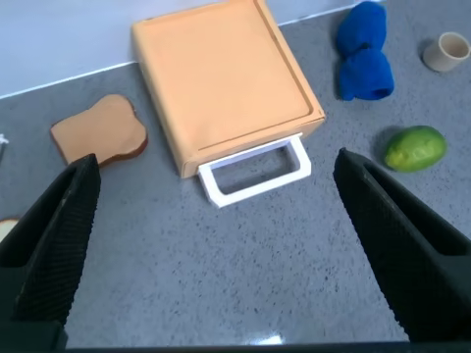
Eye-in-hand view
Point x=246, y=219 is 0.0 inches above the countertop.
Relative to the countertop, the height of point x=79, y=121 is 0.9 inches.
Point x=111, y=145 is 0.9 inches above the countertop.
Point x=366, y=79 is 1.7 inches above the countertop.
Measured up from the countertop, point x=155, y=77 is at 3.0 inches.
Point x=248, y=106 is 3.0 inches above the countertop.
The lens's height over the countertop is 16.9 inches.
